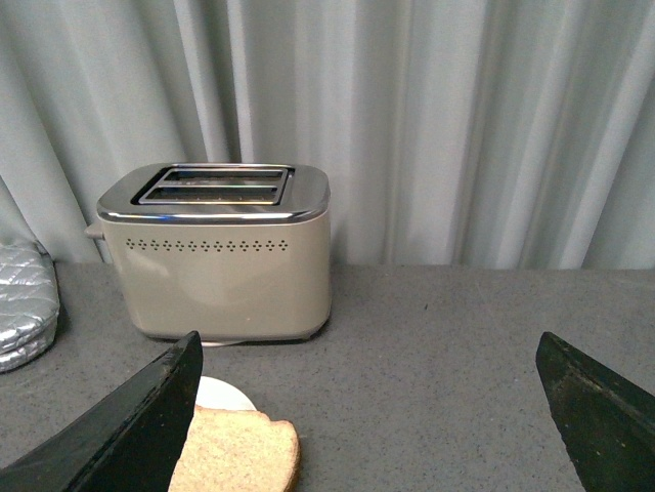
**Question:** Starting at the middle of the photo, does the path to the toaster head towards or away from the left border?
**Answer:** towards

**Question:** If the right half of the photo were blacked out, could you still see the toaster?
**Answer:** yes

